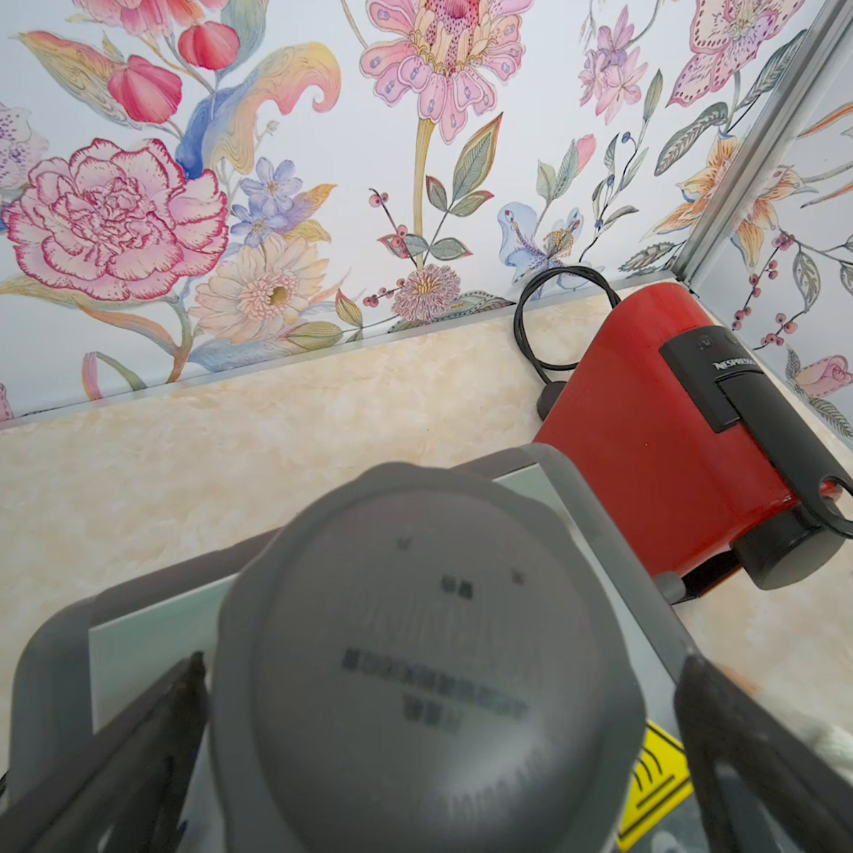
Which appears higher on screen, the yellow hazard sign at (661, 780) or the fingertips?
The fingertips are higher in the picture.
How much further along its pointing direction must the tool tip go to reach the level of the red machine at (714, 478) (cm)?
18.6 centimeters.
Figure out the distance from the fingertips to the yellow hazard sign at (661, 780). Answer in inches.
My estimate: 2.4 inches.
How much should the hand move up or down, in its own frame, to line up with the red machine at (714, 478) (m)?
Shift 0.078 meters down.
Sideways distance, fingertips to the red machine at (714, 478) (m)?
0.167 meters right, roughly.
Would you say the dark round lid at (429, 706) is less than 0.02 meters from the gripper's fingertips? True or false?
false
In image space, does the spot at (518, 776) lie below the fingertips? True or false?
True.
